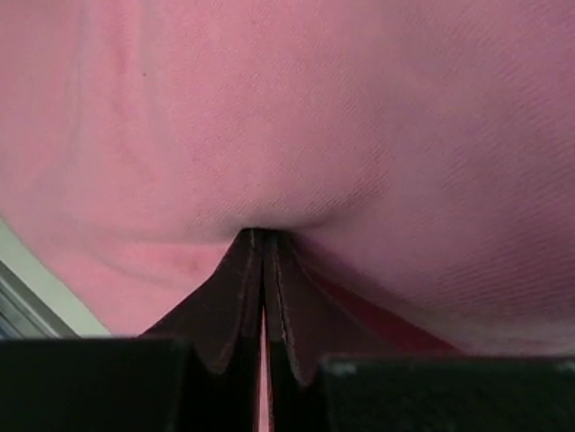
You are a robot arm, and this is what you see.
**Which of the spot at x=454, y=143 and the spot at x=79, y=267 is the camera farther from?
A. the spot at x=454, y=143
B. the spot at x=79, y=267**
B. the spot at x=79, y=267

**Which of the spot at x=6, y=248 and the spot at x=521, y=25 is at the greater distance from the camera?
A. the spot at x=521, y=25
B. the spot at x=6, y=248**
B. the spot at x=6, y=248

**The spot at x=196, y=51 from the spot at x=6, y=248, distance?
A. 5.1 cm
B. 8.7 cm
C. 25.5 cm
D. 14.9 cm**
C. 25.5 cm

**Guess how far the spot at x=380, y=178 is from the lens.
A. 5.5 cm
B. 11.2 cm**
B. 11.2 cm

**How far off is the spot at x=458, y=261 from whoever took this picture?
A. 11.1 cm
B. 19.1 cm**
A. 11.1 cm

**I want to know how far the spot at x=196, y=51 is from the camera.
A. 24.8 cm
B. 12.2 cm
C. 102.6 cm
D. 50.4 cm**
B. 12.2 cm

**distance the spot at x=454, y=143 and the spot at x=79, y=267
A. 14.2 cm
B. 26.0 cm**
A. 14.2 cm

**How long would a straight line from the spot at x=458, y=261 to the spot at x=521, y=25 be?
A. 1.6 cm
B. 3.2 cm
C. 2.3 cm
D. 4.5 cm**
D. 4.5 cm

